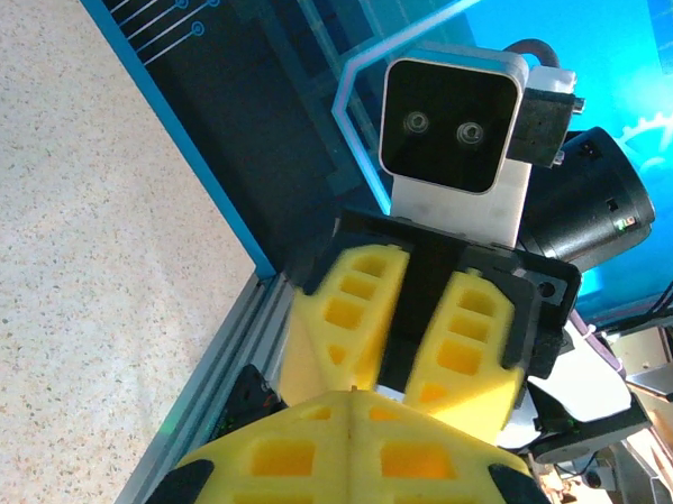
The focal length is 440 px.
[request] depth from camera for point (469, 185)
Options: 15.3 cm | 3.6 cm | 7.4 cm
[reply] 15.3 cm
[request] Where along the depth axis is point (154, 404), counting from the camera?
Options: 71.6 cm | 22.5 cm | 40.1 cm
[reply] 40.1 cm
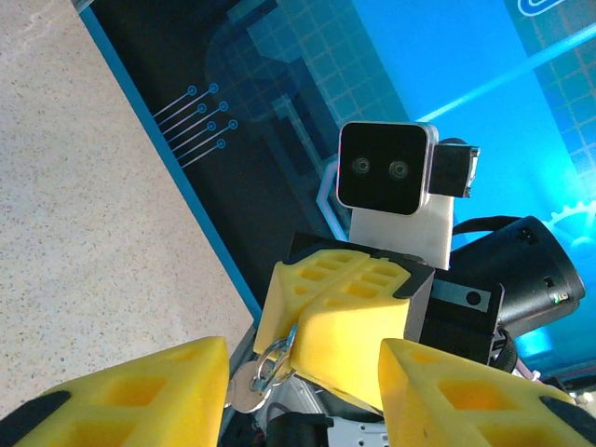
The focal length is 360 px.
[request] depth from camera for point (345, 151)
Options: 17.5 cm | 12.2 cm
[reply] 17.5 cm
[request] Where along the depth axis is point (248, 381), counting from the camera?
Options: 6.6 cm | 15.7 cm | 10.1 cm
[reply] 10.1 cm
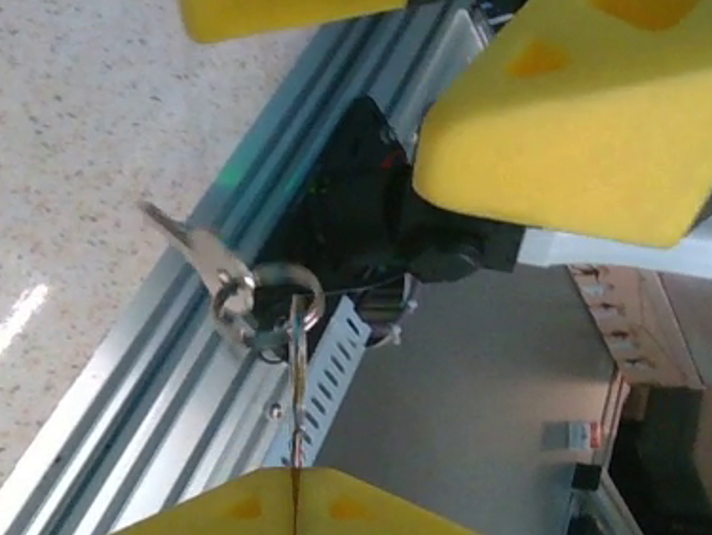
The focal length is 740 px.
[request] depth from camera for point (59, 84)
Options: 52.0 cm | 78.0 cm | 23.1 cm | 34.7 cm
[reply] 34.7 cm
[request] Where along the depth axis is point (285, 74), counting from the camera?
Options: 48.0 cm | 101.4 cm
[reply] 48.0 cm
